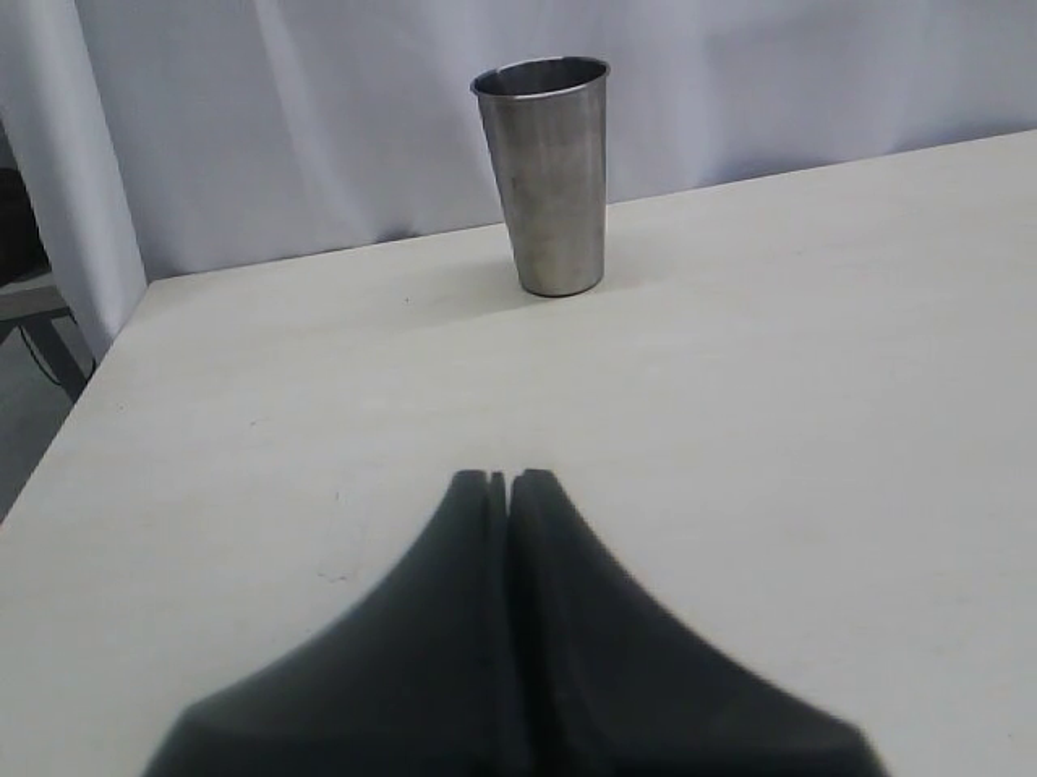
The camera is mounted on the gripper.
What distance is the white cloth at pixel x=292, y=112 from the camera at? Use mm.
About 618 mm
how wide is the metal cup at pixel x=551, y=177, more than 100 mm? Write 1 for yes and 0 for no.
0
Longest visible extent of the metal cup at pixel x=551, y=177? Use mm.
About 163 mm
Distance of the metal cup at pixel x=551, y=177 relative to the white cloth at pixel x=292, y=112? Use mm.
About 237 mm
